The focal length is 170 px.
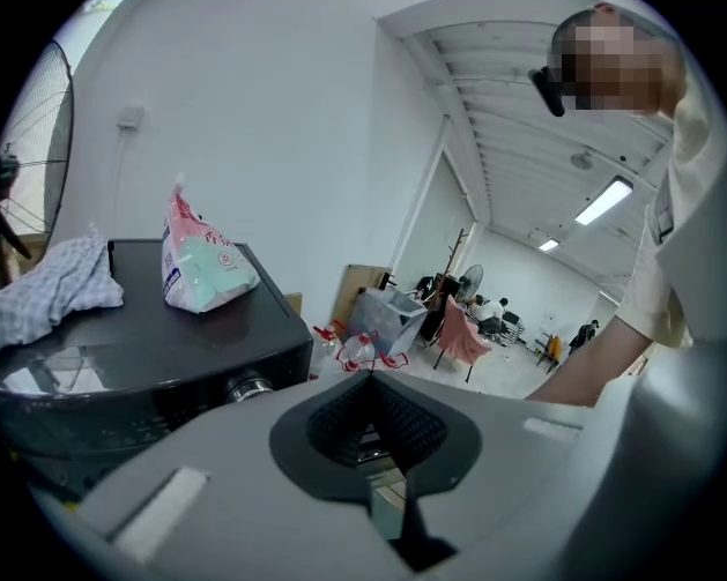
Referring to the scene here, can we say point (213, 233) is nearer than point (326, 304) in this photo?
Yes

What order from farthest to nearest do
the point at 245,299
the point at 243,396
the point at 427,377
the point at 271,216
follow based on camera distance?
the point at 427,377
the point at 271,216
the point at 245,299
the point at 243,396

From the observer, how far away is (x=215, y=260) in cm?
19.3

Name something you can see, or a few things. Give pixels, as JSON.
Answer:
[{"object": "washing machine", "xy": [135, 367]}]

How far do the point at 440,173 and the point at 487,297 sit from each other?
3583 millimetres

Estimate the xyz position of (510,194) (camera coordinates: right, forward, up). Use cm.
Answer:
(267.5, 234.9, 175.6)

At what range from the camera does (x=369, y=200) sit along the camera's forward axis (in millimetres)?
1145

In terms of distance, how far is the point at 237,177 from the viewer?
1.871ft

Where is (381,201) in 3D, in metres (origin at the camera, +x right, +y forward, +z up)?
(0.139, 1.235, 0.681)

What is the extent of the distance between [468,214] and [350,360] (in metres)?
4.170

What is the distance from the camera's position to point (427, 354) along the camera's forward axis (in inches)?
89.32

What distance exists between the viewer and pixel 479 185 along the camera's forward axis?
2.511 m

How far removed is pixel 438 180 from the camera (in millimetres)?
1924

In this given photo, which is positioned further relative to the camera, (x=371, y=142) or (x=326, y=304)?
(x=326, y=304)

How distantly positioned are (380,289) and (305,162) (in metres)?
1.202

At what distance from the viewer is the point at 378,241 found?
1.443m

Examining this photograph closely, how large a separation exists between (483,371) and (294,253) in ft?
9.657

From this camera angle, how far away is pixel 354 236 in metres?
1.219
